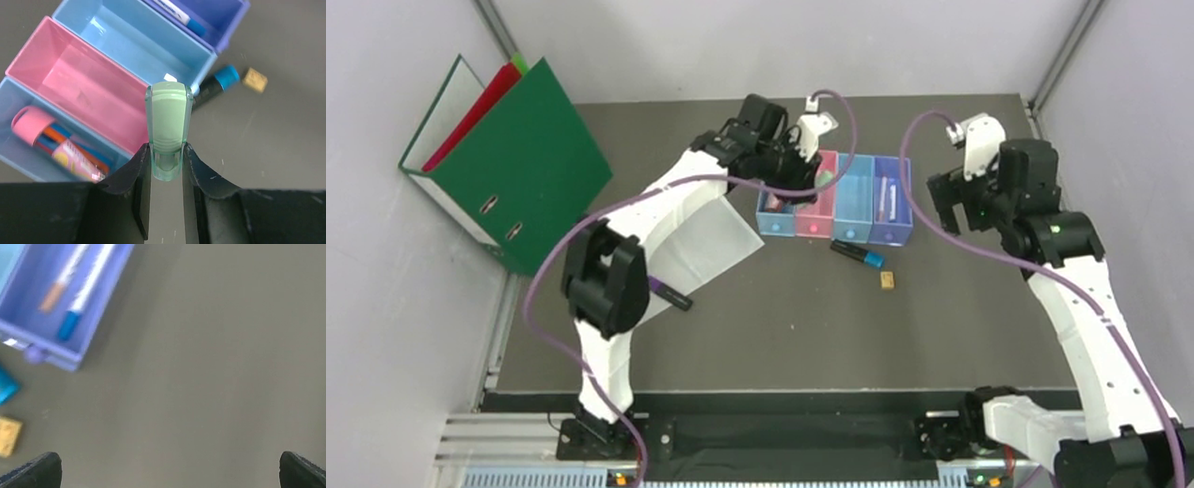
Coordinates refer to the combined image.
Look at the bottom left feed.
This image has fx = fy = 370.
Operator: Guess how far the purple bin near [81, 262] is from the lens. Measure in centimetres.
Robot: 36.4 centimeters.
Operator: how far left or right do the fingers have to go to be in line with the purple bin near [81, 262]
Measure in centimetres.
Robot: Left 9.3 centimeters.
